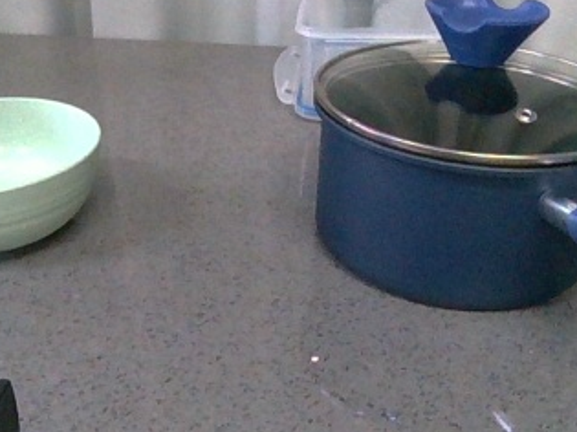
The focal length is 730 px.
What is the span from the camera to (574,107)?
38.7 centimetres

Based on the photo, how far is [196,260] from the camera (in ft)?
1.36

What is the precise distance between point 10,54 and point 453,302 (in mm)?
563

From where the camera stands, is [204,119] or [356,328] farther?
[204,119]

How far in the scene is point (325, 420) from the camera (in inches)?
12.22

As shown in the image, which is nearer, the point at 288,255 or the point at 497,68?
the point at 497,68

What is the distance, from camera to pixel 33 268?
40.1 cm

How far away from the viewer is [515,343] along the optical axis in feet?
1.19

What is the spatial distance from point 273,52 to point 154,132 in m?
0.24

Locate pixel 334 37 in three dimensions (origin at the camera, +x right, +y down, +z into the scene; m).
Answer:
(0.035, -0.139, 0.574)

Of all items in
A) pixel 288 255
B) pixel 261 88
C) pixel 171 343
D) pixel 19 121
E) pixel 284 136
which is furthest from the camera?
pixel 261 88

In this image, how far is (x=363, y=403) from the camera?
1.052ft

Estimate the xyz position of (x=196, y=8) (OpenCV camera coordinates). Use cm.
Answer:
(-10.0, -22.5, 79.2)

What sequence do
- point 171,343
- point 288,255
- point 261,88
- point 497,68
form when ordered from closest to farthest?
1. point 171,343
2. point 497,68
3. point 288,255
4. point 261,88

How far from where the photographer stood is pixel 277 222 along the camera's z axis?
1.503ft

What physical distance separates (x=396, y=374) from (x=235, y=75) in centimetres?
43.0

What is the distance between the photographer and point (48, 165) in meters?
0.47

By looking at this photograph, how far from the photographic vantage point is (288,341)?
0.35 m

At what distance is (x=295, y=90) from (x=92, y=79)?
7.82 inches

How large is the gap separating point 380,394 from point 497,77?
0.581ft

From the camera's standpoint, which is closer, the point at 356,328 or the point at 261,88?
the point at 356,328

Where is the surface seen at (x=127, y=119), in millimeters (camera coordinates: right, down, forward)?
(-133, -79, 597)

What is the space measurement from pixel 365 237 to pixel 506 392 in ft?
0.34
